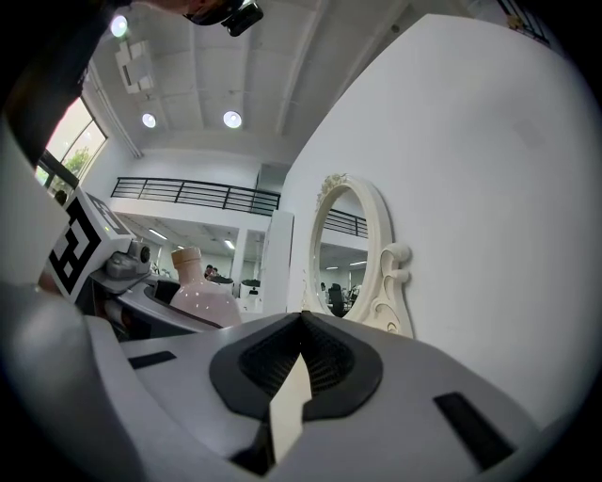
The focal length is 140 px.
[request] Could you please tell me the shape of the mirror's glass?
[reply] Oval
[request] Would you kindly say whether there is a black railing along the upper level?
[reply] Yes, there is
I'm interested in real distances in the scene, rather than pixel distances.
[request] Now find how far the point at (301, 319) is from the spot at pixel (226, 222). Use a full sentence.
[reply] The direct distance between the spot at pixel (226, 222) and the point at (301, 319) works out to 3.68 m.
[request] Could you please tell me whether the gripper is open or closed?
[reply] Closed, or nearly so
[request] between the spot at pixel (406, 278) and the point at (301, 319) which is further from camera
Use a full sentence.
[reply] Comparing the point at (301, 319) and the spot at pixel (406, 278), the more distant object is the spot at pixel (406, 278).
